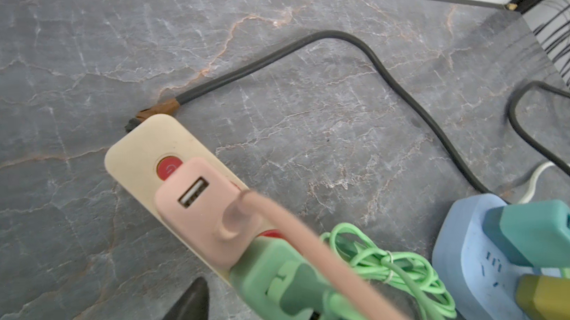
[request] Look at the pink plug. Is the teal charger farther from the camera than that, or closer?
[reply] farther
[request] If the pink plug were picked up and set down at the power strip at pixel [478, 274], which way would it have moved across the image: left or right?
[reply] right
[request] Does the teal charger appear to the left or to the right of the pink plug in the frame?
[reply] right
